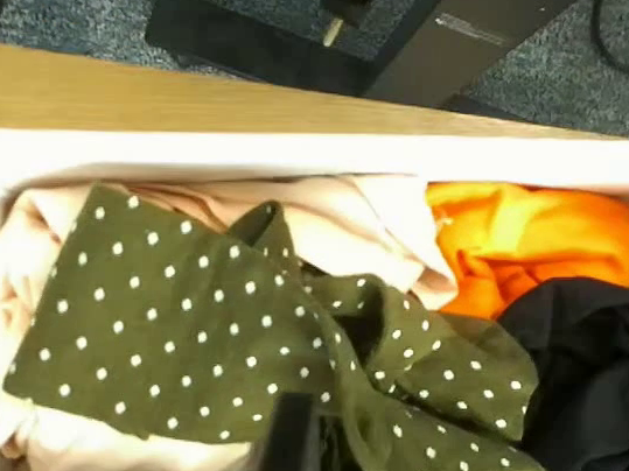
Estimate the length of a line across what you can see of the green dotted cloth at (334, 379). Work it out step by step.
Real size ~ 21.8 cm
Edges: (56, 262), (541, 467)
Size in pixels = sqrt((541 - 56)**2 + (467 - 262)**2) = 527 px
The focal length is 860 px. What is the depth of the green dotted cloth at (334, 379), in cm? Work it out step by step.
Distance from the camera = focal length * real size / size in pixels = 860 * 21.8 / 527 = 35.6 cm
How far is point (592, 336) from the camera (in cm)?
41.9
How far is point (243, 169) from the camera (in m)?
0.345
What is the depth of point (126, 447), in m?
0.377
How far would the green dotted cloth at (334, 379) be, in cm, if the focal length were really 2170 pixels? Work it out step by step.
Distance from the camera = focal length * real size / size in pixels = 2170 * 21.8 / 527 = 89.8 cm
